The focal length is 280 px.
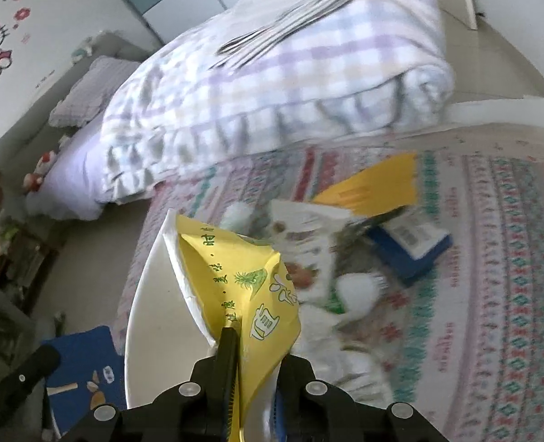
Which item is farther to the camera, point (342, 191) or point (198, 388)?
point (342, 191)

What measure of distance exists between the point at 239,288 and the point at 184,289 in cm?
2.1

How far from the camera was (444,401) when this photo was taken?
0.470 feet

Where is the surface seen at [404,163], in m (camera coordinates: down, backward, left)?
(-0.051, -0.214, -0.110)

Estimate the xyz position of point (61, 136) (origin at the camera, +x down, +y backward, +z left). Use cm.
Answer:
(-56.6, -127.4, 122.3)

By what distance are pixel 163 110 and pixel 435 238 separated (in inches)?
17.16

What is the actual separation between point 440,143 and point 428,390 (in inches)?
10.34

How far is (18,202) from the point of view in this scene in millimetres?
1184

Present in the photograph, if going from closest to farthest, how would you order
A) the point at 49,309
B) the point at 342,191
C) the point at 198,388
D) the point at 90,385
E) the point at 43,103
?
the point at 198,388
the point at 90,385
the point at 342,191
the point at 49,309
the point at 43,103

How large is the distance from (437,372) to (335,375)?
3.38 inches

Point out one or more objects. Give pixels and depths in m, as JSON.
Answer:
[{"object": "blue box", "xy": [409, 241], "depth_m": 0.211}, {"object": "yellow snack bag", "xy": [246, 309], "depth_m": 0.094}]

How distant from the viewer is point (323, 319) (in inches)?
7.51

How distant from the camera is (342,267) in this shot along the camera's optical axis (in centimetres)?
24.9

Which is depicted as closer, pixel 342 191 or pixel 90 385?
pixel 90 385

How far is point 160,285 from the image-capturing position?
10.3 centimetres

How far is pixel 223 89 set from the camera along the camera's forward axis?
33.5cm

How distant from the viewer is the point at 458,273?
0.646 ft

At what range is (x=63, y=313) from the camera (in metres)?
0.954
